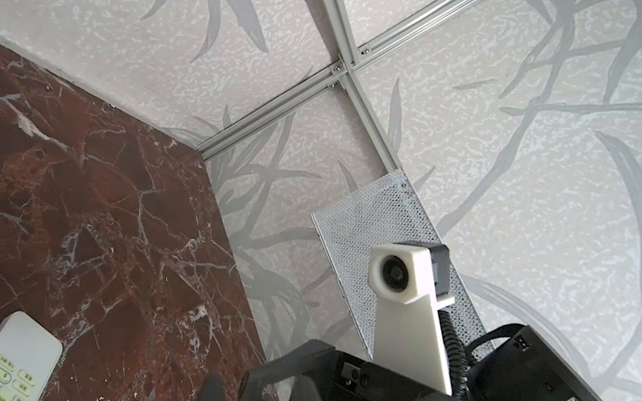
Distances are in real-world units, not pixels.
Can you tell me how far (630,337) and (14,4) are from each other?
37.99 inches

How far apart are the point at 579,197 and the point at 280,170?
0.54 metres

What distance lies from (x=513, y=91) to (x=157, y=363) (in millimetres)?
736

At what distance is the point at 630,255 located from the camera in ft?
2.21

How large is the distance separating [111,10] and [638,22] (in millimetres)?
860

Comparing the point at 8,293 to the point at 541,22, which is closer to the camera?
the point at 8,293

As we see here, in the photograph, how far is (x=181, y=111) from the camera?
0.72 metres

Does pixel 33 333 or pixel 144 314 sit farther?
pixel 144 314

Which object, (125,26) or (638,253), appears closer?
(125,26)

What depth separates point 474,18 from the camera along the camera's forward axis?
78.5cm

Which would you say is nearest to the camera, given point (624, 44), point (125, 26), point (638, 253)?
point (125, 26)

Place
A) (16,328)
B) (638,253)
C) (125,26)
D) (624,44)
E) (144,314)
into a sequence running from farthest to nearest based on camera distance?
(624,44)
(638,253)
(125,26)
(144,314)
(16,328)

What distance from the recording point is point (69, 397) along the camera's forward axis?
311 mm

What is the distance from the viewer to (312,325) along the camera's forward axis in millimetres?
766

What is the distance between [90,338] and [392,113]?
649mm

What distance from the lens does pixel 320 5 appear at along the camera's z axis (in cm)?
64.3

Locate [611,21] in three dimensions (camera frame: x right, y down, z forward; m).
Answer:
(0.499, -0.296, 0.732)

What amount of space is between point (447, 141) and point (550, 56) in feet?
0.73

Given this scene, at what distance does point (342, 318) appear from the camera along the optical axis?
0.76 metres

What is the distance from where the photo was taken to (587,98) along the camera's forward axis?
72.1 cm

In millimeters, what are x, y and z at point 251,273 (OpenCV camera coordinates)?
(-155, 147, 803)

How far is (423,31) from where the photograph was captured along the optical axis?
2.629 feet

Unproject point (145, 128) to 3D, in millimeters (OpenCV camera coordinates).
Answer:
(-318, -122, 628)
